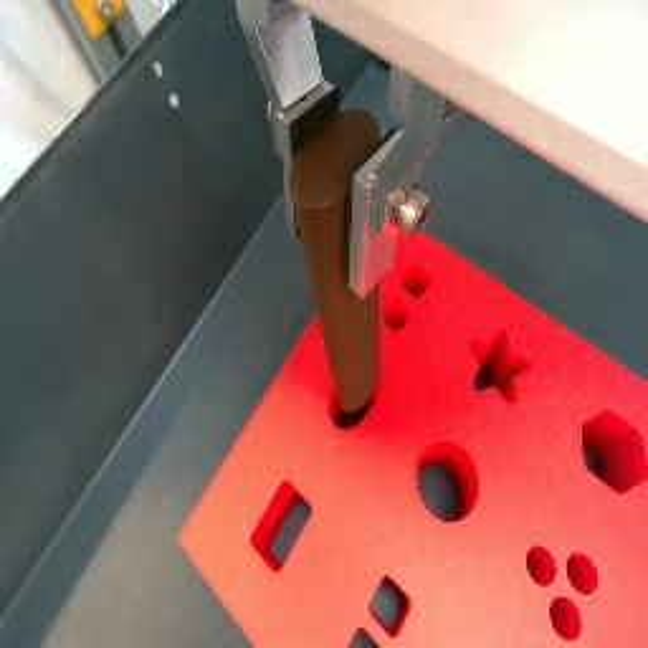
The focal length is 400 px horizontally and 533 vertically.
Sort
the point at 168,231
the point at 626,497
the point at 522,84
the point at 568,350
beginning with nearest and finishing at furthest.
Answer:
the point at 522,84
the point at 626,497
the point at 568,350
the point at 168,231

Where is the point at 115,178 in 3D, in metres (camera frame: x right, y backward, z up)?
(-0.140, -0.272, 0.076)

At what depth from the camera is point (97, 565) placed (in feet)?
0.953

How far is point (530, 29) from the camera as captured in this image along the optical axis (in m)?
0.063

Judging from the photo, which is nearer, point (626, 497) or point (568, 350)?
point (626, 497)

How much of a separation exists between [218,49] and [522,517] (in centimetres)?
32.0

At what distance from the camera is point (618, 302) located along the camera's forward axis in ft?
1.004

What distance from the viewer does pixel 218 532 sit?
0.240m

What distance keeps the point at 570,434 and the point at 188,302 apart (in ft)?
0.953

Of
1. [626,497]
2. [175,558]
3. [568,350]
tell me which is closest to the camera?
[626,497]

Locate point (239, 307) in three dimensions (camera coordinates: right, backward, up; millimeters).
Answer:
(-69, -353, 11)

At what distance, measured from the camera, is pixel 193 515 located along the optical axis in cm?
24.6

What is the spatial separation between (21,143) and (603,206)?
1.723 feet

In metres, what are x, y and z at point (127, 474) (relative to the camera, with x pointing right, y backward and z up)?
(-0.150, -0.312, -0.090)

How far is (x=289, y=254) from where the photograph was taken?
0.365 metres

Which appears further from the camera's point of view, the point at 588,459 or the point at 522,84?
the point at 588,459

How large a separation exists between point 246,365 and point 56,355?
13.6 cm

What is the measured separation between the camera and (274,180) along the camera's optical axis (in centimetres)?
38.1

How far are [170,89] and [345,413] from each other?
0.718 feet

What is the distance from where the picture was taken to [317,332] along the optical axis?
0.912ft

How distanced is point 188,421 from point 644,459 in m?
0.307

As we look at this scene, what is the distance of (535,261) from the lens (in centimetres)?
32.8

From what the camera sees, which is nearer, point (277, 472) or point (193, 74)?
point (277, 472)
